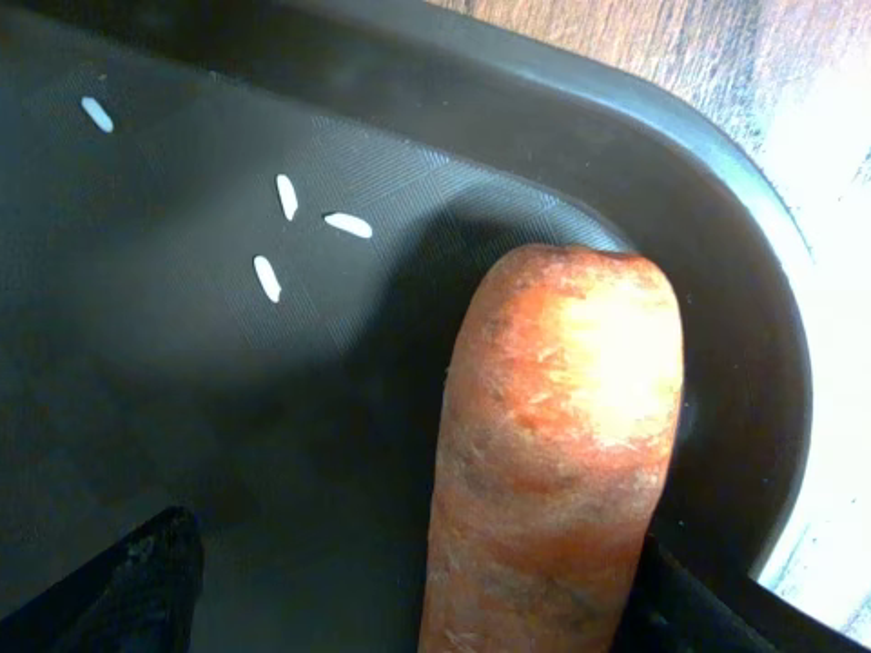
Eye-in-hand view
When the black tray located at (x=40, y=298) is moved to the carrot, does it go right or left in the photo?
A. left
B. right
B.

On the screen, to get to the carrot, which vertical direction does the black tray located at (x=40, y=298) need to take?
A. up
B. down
B.

